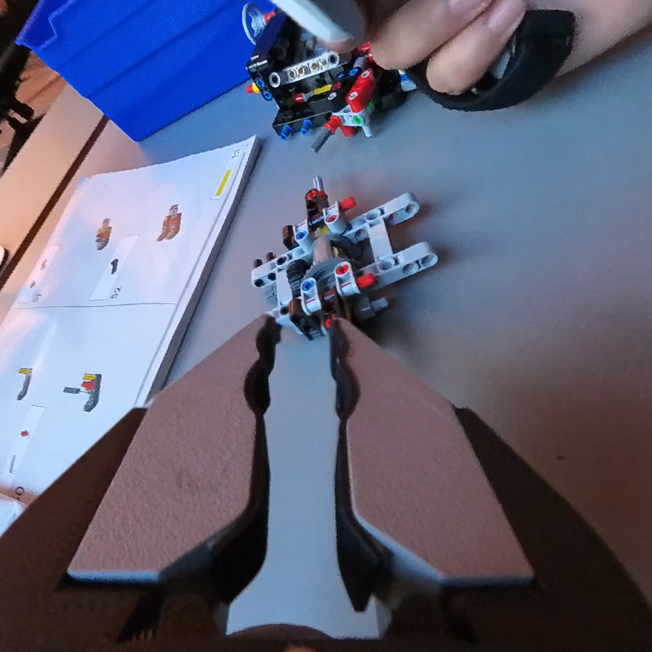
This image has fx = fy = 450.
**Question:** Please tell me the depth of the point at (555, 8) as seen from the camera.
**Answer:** ~8 in.

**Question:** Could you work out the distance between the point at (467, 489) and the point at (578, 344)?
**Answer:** ~4 in.

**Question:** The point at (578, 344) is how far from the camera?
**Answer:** ~6 in.

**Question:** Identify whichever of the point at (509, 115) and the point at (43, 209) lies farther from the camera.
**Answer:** The point at (43, 209).

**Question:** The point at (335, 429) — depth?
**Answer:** ~7 in.

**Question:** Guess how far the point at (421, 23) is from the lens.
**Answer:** ~7 in.

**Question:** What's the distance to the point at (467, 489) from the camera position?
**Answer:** ~3 in.

